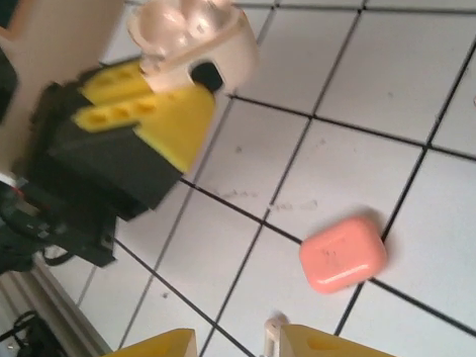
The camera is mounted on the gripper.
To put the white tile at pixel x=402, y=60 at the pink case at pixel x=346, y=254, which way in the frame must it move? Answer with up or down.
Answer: down
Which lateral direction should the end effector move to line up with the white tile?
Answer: right
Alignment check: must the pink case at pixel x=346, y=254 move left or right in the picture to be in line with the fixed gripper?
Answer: left
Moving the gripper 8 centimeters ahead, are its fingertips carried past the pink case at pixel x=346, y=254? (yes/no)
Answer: No
